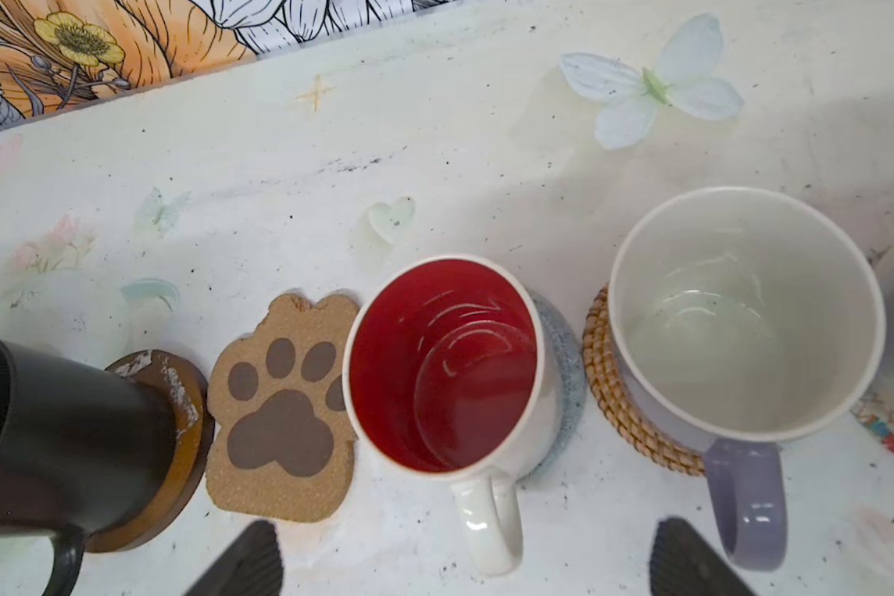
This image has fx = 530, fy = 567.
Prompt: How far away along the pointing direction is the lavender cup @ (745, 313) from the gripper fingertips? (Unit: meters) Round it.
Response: 0.15 m.

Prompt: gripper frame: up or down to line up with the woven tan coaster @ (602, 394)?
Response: Down.

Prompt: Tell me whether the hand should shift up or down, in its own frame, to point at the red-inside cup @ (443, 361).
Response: Down.

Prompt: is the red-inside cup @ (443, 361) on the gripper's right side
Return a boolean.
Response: False

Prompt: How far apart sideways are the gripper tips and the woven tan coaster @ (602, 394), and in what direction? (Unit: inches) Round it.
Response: Right: 3 in.

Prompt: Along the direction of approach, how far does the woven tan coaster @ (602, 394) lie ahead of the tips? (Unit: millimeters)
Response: 144 mm.

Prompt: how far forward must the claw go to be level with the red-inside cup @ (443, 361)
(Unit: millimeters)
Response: 165 mm.

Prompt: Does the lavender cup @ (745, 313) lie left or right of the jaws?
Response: Right.

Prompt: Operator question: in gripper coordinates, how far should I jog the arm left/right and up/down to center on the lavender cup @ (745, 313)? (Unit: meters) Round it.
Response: Right: 0.13 m and down: 0.05 m.

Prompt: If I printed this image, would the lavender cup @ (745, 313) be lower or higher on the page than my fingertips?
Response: Higher.

